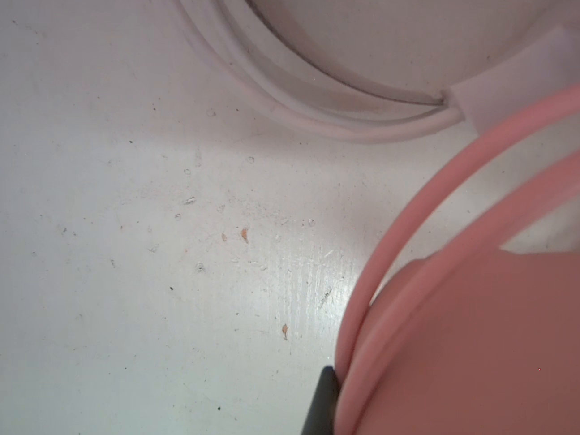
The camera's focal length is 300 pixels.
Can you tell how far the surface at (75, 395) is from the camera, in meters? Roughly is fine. About 0.24 m.
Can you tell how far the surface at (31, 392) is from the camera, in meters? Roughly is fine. About 0.25 m.
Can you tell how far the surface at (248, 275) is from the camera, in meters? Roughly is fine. About 0.19 m.
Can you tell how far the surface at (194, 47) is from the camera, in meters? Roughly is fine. About 0.16 m.
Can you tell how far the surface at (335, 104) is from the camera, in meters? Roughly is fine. About 0.15 m.
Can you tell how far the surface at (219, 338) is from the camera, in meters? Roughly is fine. About 0.21 m.
